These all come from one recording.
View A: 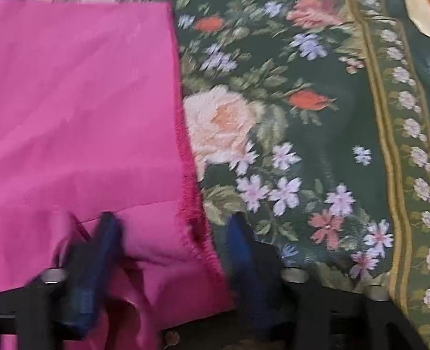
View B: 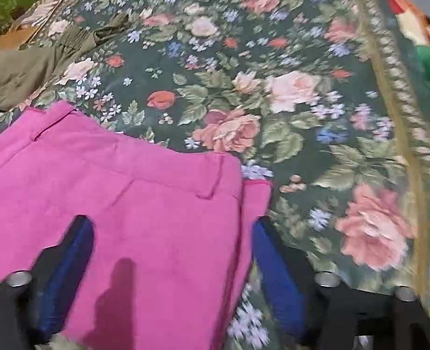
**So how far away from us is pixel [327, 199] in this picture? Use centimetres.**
19.2

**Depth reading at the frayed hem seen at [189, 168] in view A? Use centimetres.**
14.2

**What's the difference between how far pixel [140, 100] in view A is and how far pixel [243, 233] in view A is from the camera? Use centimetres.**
6.2

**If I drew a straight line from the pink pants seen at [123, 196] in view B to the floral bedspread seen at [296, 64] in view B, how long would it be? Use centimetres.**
23.6

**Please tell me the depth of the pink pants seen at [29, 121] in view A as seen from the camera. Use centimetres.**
14.7

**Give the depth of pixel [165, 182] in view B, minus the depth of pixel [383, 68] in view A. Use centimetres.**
5.0

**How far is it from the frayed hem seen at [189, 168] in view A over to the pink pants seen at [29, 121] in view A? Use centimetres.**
10.3

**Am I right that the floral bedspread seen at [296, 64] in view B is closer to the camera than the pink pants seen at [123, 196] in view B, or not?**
No.

